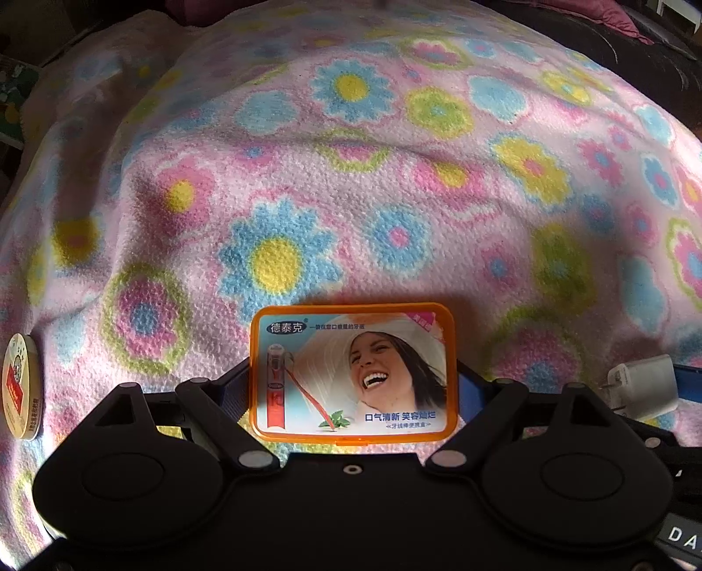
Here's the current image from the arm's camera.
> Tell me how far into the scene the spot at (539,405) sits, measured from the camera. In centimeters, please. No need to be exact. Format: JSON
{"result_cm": 8}
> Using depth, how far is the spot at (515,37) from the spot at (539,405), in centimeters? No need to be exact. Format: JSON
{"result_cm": 43}
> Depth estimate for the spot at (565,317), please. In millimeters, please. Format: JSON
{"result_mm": 153}
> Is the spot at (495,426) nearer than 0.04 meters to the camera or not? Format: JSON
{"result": false}
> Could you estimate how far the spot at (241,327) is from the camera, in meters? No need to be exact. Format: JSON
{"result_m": 0.15}
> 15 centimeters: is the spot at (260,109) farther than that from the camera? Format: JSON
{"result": true}
